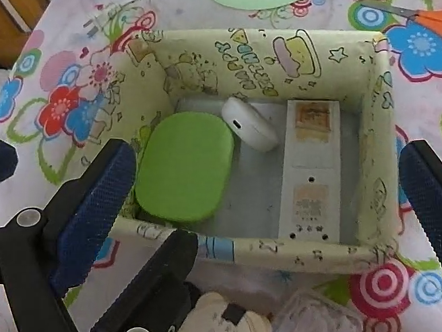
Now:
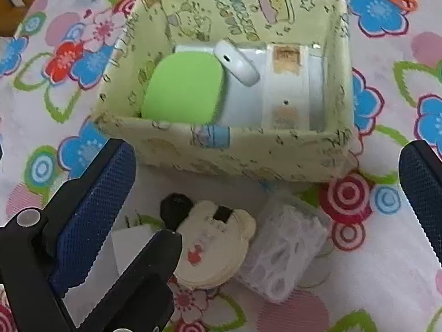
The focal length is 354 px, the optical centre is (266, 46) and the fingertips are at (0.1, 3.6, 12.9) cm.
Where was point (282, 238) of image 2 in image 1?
out of view
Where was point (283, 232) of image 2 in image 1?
out of view
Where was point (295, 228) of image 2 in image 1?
[318, 329]
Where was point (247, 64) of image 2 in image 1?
[263, 128]
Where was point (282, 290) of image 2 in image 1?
out of view
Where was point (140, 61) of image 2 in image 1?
[132, 128]
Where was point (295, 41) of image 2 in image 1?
[323, 97]
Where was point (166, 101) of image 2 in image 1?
[165, 176]
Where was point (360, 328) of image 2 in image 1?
out of view
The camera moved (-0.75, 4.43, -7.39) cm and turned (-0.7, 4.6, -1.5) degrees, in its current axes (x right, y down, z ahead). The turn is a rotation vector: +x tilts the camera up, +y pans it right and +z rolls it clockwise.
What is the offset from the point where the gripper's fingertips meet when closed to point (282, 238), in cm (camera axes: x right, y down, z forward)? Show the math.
Match in image 1: out of view, so can't triangulate
Depth by eye ≈ 25.9 cm
Right of the camera ≈ 1.3 cm
Down from the camera ≈ 15.7 cm
From the fingertips = (right, down, depth) - fingertips = (1.3, 15.7, 25.9) - (0.1, 3.6, 12.9) = (1.2, 12.1, 13.0) cm
Would closing now pinch that exact spot? no
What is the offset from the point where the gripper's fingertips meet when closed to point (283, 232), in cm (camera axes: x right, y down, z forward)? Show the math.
Match in image 1: out of view, so can't triangulate
Depth by eye ≈ 26.3 cm
Right of the camera ≈ 1.4 cm
Down from the camera ≈ 15.3 cm
From the fingertips = (right, down, depth) - fingertips = (1.4, 15.3, 26.3) - (0.1, 3.6, 12.9) = (1.3, 11.7, 13.4) cm
Would closing now pinch that exact spot? no
